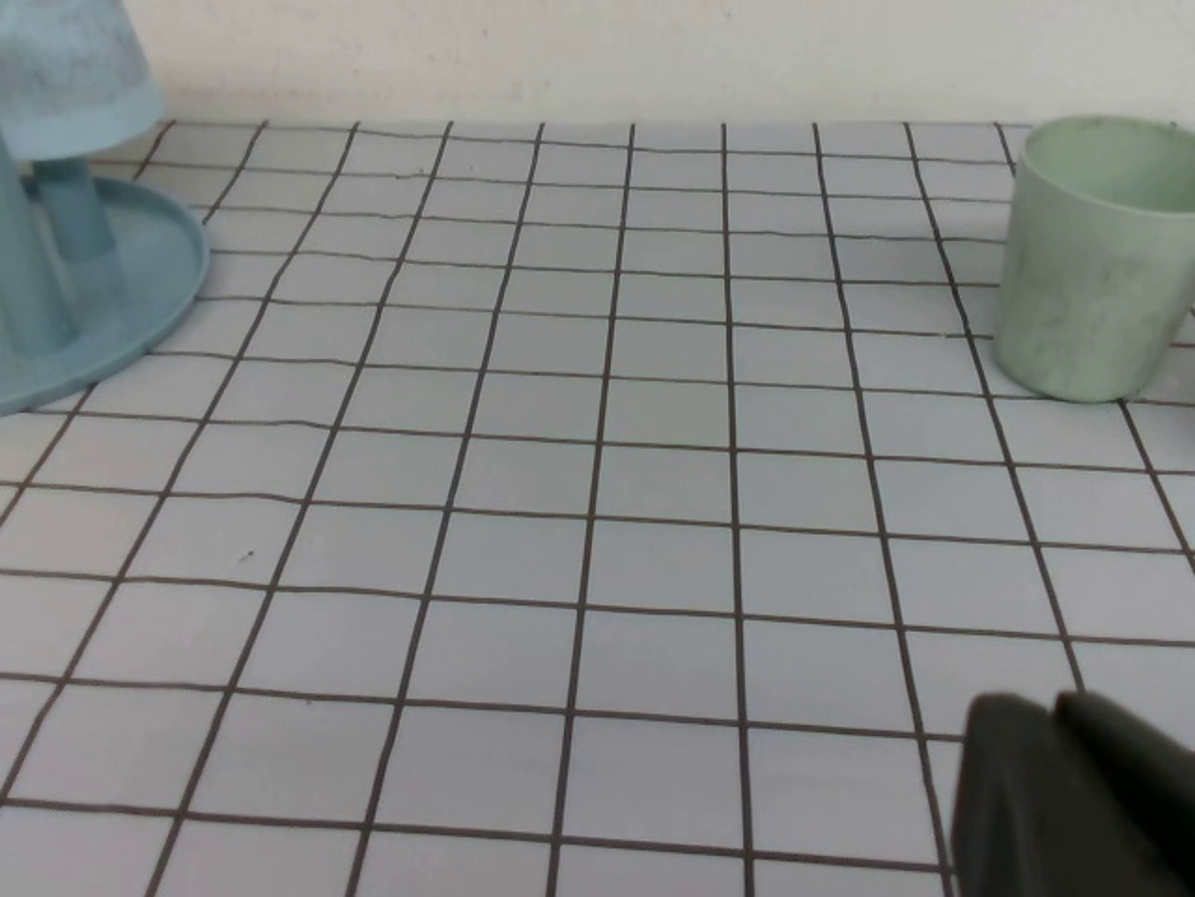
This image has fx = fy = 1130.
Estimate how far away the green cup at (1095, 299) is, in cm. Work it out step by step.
Physical size: about 9.7 cm
Endpoints: (1082, 400), (1121, 118)
Apparent size = sqrt((1121 - 1082)^2 + (400 - 118)^2) = 285 px
Depth = focal length * physical size / apparent size = 1130 * 9.7 / 285 = 38.5 cm
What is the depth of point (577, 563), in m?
0.329
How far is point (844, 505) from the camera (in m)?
0.351
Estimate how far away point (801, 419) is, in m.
0.381
